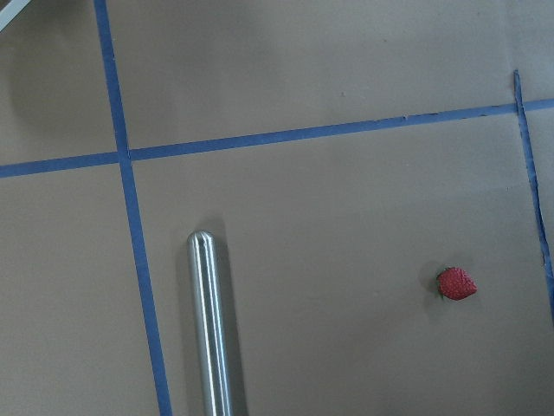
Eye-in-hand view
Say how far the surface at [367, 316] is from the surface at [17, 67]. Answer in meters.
0.373 meters.
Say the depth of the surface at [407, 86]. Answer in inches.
15.7 inches.
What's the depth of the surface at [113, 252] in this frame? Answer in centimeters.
33.8 centimeters.
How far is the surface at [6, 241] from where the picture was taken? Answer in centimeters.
32.2 centimeters.
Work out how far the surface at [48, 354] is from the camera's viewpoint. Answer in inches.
12.8 inches.
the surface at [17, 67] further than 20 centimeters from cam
Yes.
